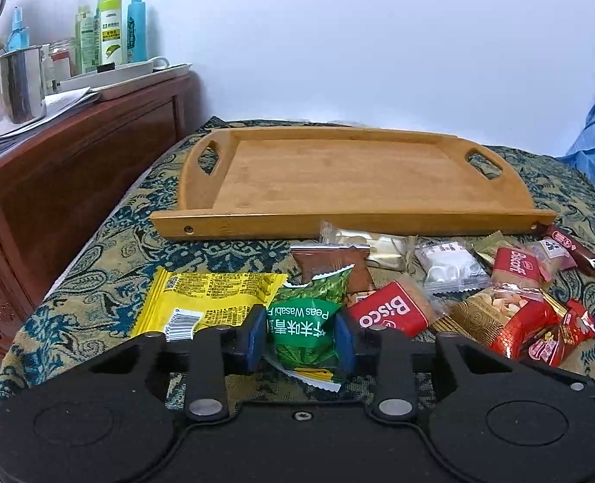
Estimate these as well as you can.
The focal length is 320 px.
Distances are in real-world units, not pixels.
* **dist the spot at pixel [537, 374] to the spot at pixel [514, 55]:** 75.4 centimeters
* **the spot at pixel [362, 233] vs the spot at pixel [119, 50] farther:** the spot at pixel [119, 50]
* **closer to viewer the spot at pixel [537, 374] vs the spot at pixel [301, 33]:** the spot at pixel [537, 374]
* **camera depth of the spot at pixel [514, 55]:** 50.5 centimeters
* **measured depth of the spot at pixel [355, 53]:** 55.8 centimeters
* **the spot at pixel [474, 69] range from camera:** 54.2 centimeters
